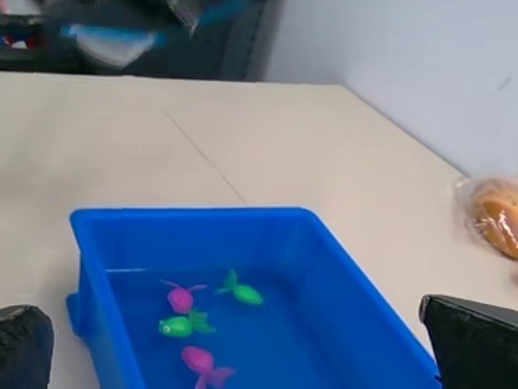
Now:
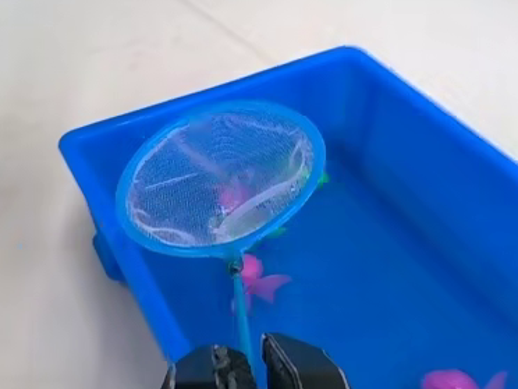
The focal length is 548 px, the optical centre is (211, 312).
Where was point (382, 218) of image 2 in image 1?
[304, 343]
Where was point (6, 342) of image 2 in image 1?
out of view
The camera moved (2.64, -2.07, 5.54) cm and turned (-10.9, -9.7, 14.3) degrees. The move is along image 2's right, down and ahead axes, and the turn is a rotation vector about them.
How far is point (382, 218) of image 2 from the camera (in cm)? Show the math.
Match in image 1: (304, 343)
Lens distortion: small
Corrected for the turn = (304, 343) rotated by (10.9, 9.7, -14.3) degrees = (396, 201)
Shift in y = 201 − 218 = -17 px
Pixels from centre = 201 − 312 = -111 px
Depth = (focal length × move down − pixels from centre × move ahead) ÷ shift = (548 × (-2.07) − (-111) × 5.54) ÷ (-17) = (-1134.36 − (-614.94)) ÷ (-17) = -519.42 ÷ (-17) = 30.6 cm
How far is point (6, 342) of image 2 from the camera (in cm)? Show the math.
Match in image 1: out of view, so can't triangulate
Depth by eye ≈ 30.0 cm
